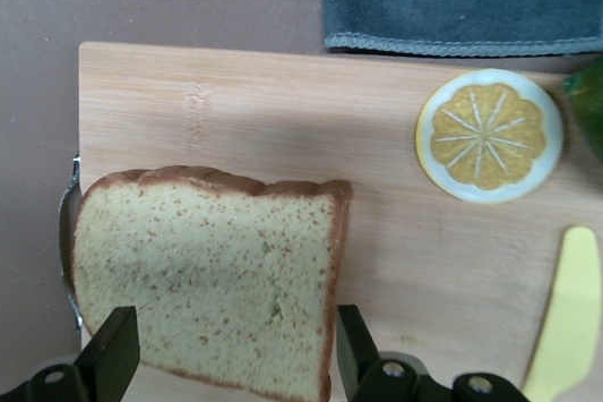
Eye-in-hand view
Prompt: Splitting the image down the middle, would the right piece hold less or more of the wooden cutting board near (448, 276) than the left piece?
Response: more

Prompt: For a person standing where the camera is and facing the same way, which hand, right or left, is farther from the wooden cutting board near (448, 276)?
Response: left

